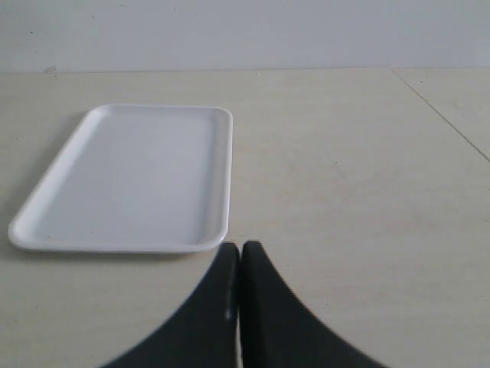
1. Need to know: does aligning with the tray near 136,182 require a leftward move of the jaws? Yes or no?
yes
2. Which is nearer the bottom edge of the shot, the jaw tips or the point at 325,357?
the point at 325,357
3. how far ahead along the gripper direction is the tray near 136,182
0.278 meters
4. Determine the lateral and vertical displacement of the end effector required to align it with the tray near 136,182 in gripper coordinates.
0.112 meters to the left, then 0.085 meters down
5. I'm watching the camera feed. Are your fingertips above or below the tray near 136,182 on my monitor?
below
